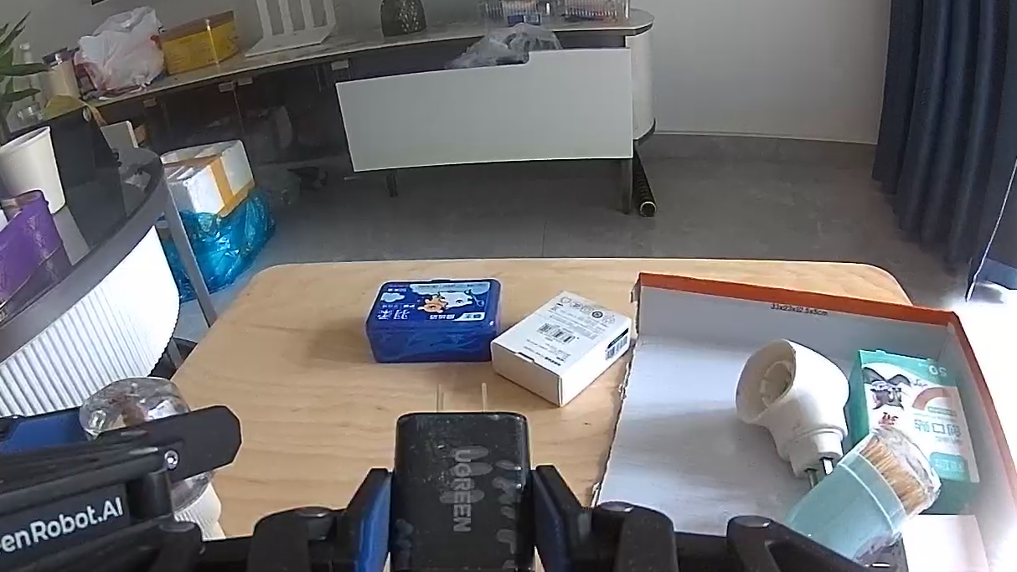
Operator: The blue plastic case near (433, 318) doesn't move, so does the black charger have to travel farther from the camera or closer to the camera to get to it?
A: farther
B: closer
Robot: A
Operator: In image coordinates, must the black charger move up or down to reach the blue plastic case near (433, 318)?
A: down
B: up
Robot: B
